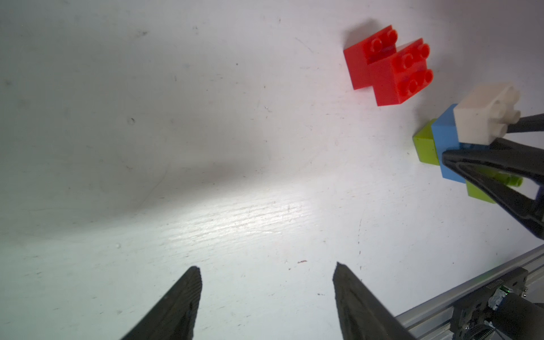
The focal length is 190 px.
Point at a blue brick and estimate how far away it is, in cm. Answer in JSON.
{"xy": [447, 141], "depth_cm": 16.8}
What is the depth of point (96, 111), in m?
0.108
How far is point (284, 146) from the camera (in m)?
0.150
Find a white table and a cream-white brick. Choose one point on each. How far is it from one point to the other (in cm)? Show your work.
White table: pixel (206, 147), depth: about 13.1 cm
Cream-white brick: pixel (485, 112), depth: about 13.7 cm
Gap in the image plane: about 20.1 cm
Depth gap = 13.7 - 13.1 = 0.6 cm
Straight-line distance = sqrt(gap in the image plane^2 + depth gap^2) = sqrt(20.1^2 + 0.6^2) = 20.1 cm
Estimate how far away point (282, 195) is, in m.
0.158
